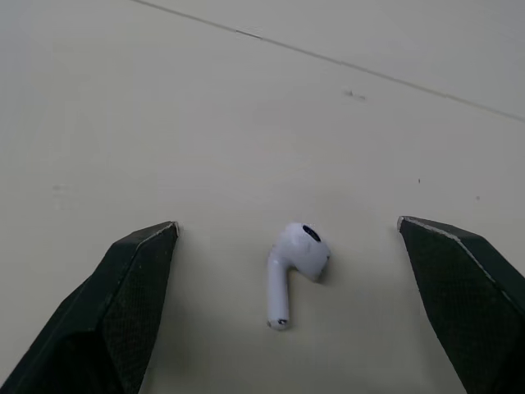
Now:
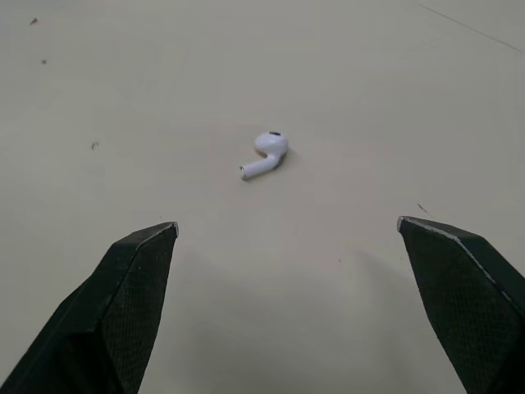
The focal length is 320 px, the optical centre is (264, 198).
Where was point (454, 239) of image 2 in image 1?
on the gripper
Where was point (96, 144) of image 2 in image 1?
out of view
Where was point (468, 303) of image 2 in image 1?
on the gripper
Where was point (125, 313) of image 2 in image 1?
on the gripper
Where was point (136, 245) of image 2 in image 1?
on the gripper
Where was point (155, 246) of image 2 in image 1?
on the gripper
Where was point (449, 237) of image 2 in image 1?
on the gripper
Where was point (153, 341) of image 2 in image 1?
on the gripper
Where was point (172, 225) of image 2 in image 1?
on the gripper
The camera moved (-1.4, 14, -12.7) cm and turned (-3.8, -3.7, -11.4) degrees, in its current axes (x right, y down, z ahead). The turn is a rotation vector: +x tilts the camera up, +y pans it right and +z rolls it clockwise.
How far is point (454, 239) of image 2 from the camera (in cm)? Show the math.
Match in image 1: it moves with the camera, so can't triangulate
Depth ≈ 7.4 cm
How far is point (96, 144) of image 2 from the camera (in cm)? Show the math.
Match in image 1: out of view, so can't triangulate
Depth ≈ 16.9 cm
